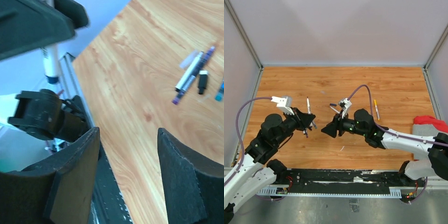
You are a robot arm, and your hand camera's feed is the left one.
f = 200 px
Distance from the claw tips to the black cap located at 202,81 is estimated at 21.9 cm.
